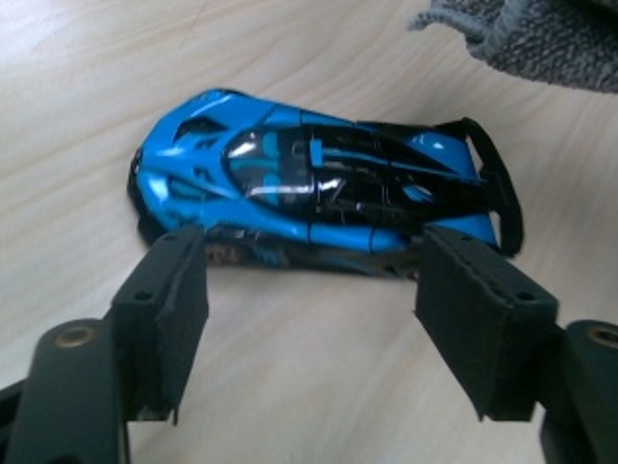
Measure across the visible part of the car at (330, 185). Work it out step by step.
True size ≈ 15.3 cm
Edge pixels: (131, 169), (515, 200)
Size in pixels = √((515 − 131)² + (200 − 169)²) = 385 px
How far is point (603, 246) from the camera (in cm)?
22.6
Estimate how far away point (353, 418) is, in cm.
14.7
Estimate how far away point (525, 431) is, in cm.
16.3
